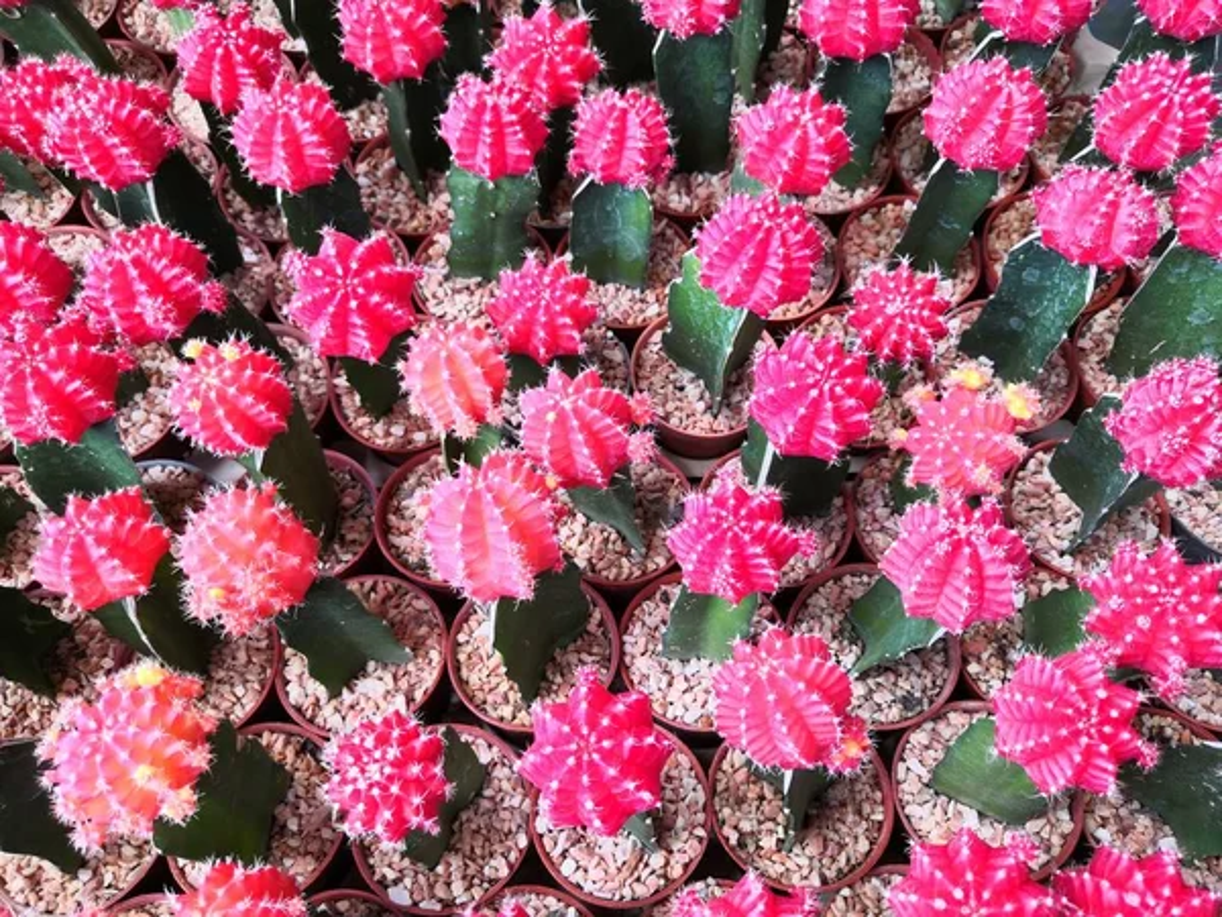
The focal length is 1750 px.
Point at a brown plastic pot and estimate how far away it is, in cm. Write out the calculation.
Pixel: (1072, 805)
Opposite edges: (899, 742), (1076, 846)
Size in pixels = sqrt((1076 - 899)^2 + (846 - 742)^2) = 205 px
Real size: about 6.8 cm
Distance = focal length * real size / size in pixels = 1750 * 6.8 / 205 = 58.0 cm
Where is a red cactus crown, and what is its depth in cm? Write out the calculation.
Pixel: (127, 757)
Opposite edges: (72, 838), (190, 677)
Size in pixels = sqrt((190 - 72)^2 + (838 - 677)^2) = 200 px
Real size: about 5.6 cm
Distance = focal length * real size / size in pixels = 1750 * 5.6 / 200 = 49.0 cm
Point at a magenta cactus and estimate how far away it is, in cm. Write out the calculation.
Pixel: (595, 757)
Opposite edges: (589, 828), (597, 675)
Size in pixels = sqrt((597 - 589)^2 + (828 - 675)^2) = 153 px
Real size: about 4.5 cm
Distance = focal length * real size / size in pixels = 1750 * 4.5 / 153 = 51.5 cm
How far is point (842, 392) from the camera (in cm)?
55.9
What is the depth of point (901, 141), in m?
0.76
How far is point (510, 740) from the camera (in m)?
0.61
